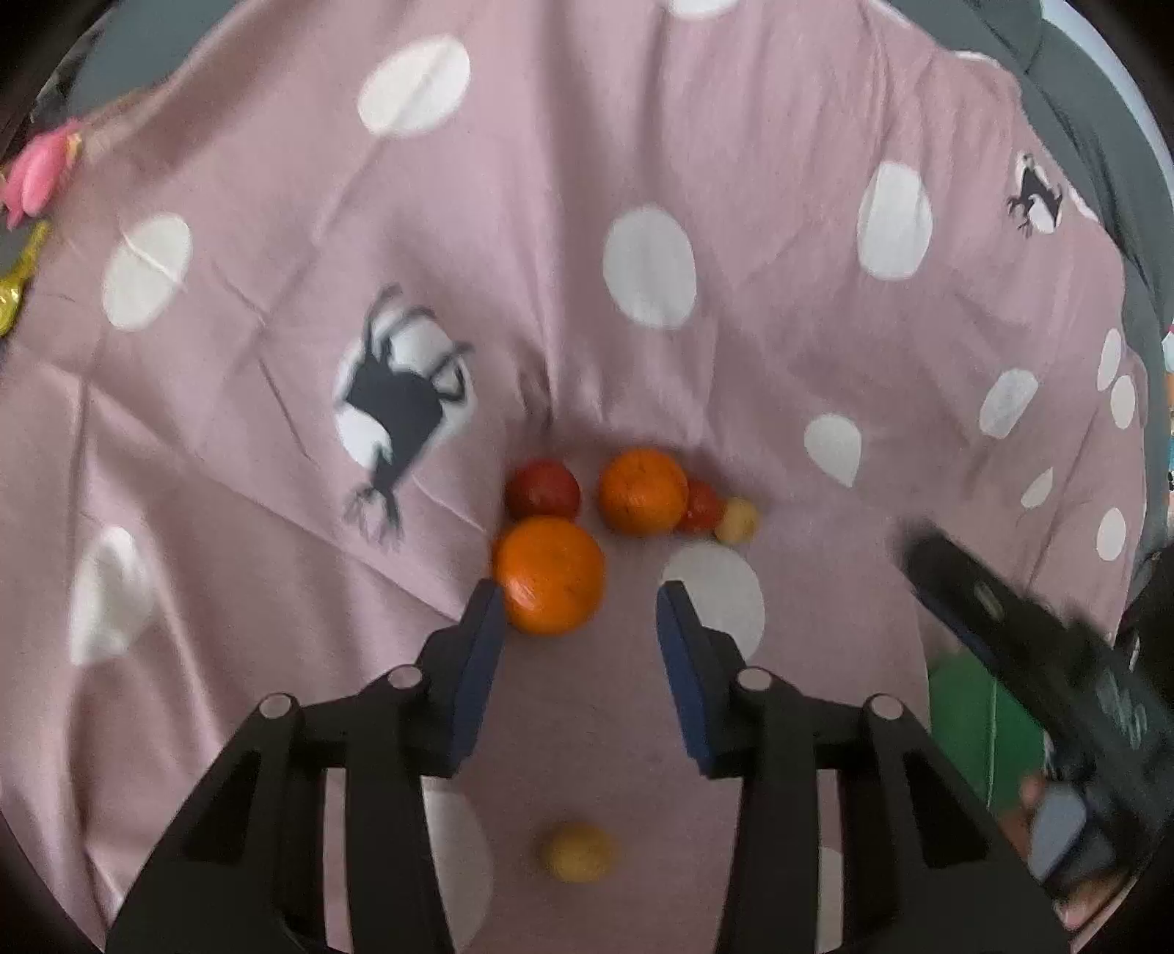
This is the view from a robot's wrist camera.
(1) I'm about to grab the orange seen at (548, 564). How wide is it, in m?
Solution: The physical width of the orange seen at (548, 564) comes out to 0.042 m.
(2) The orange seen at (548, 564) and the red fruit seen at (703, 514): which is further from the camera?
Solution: In terms of distance to the camera, between the orange seen at (548, 564) and the red fruit seen at (703, 514) the larger belongs to the red fruit.
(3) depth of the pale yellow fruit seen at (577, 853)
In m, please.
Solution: The depth of the pale yellow fruit seen at (577, 853) is 0.120 m.
